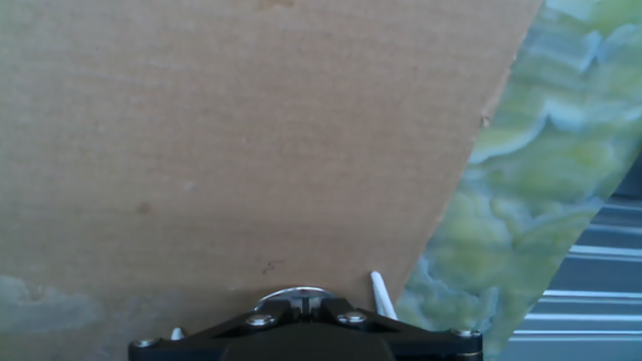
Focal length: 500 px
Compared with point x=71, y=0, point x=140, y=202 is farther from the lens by 0.051 meters.
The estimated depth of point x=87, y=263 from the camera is 0.229 meters.
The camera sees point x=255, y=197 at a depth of 0.223 meters.
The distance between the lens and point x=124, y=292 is 0.243 meters.
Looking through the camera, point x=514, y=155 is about 0.246 meters away.
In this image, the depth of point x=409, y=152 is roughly 0.225 meters.
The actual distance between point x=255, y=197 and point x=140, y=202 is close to 0.049 meters.
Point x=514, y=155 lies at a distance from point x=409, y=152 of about 0.058 meters.
